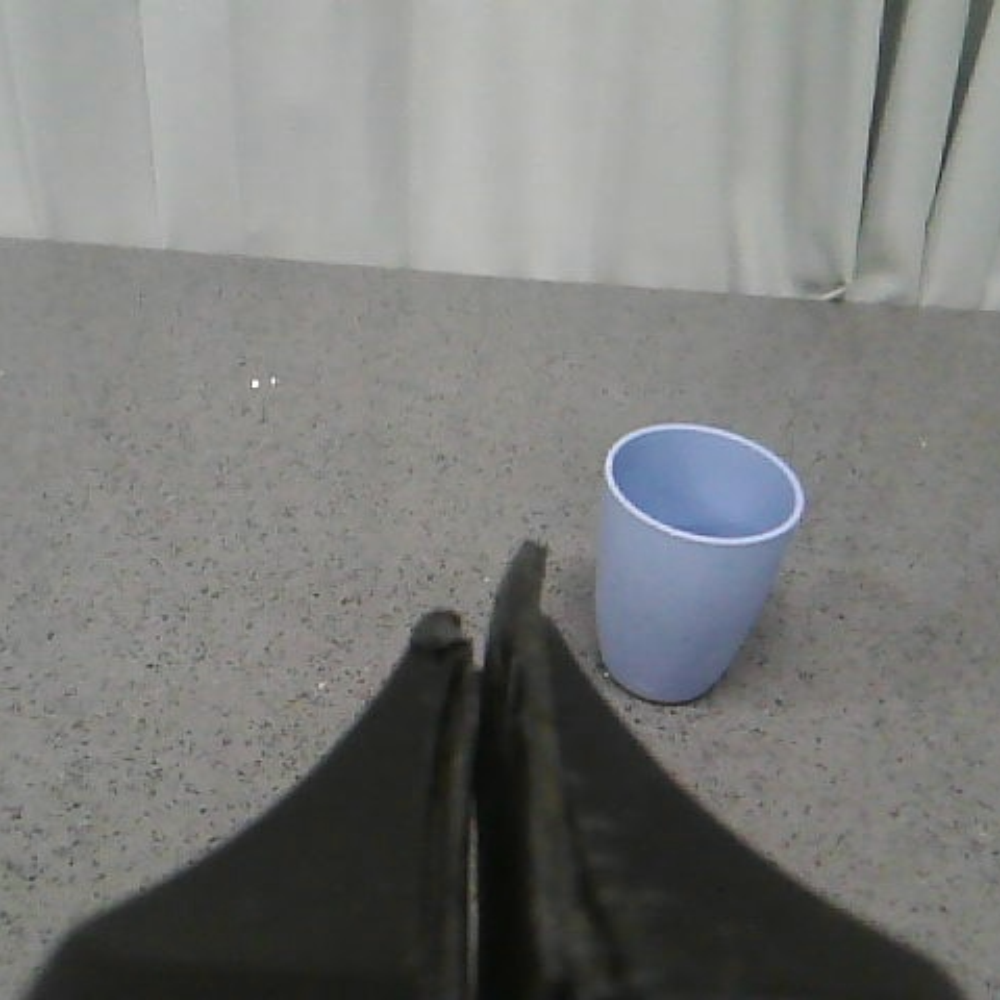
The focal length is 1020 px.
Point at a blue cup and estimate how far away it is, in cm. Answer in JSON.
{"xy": [701, 505], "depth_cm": 45.6}
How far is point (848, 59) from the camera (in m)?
0.68
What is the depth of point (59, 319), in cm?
68.0
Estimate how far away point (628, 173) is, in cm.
74.4
